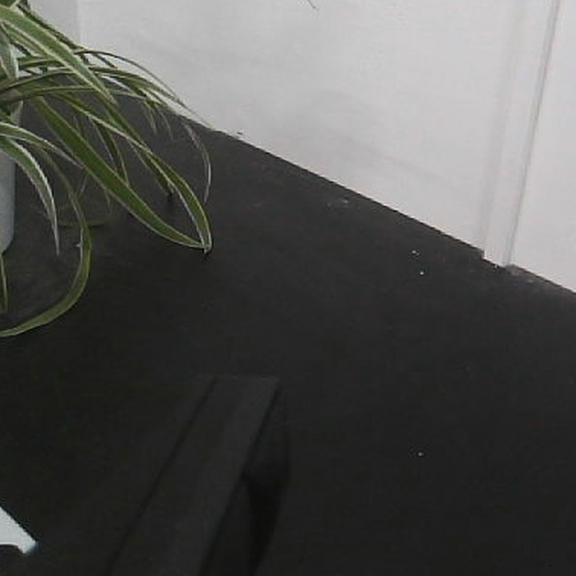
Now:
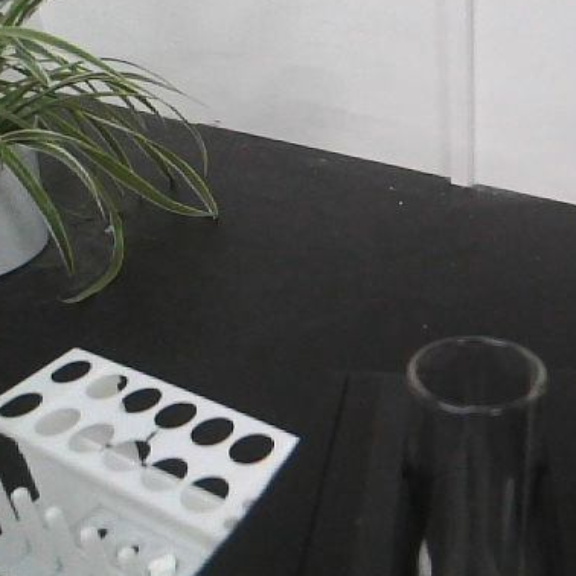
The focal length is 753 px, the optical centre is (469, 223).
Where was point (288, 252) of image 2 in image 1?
[277, 313]
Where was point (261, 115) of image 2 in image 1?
[287, 136]
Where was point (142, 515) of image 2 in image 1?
out of view
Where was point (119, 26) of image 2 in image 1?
[154, 11]
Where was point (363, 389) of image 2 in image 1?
on the gripper
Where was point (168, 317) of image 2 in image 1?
[112, 378]
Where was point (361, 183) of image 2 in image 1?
[381, 239]
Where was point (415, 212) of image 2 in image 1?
[435, 288]
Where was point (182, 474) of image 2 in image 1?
out of view
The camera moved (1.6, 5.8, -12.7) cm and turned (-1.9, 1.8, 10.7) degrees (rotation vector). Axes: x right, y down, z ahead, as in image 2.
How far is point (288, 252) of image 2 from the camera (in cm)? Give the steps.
In image 1: (277, 313)
Lens distortion: small
Corrected for the turn = (277, 313) rotated by (1.9, -1.8, -10.7) degrees = (270, 325)
Parallax in y = 325 - 252 = 73 px
Pixels from centre = 325 - 223 = 102 px
Depth = (focal length * move down - pixels from centre * move ahead) / parallax = (753 * 5.8 - 102 * (-12.7)) / 73 = (4367.4 - (-1295.4)) / 73 = 5662.8 / 73 = 77.6 cm
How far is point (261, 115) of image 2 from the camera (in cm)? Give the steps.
In image 1: (287, 136)
Lens distortion: small
Corrected for the turn = (287, 136) rotated by (1.9, -1.8, -10.7) degrees = (246, 148)
Parallax in y = 148 - 115 = 33 px
Pixels from centre = 148 - 223 = -75 px
Depth = (focal length * move down - pixels from centre * move ahead) / parallax = (753 * 5.8 - (-75) * (-12.7)) / 33 = (4367.4 - 952.5) / 33 = 3414.9 / 33 = 103.5 cm
